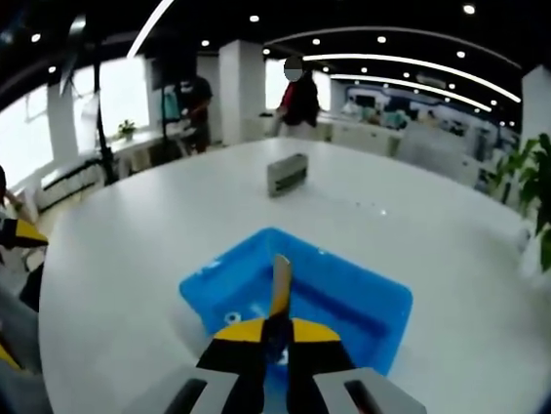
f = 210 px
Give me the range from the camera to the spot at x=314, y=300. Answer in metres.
0.200 metres.

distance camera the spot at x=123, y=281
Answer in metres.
0.208 metres.

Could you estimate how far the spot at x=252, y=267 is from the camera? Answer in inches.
8.7 inches.

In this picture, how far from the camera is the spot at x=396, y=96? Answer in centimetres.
410.5 centimetres.

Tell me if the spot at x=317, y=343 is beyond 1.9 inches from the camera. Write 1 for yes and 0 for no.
1

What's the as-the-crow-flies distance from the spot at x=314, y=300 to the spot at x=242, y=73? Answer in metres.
4.097 metres.

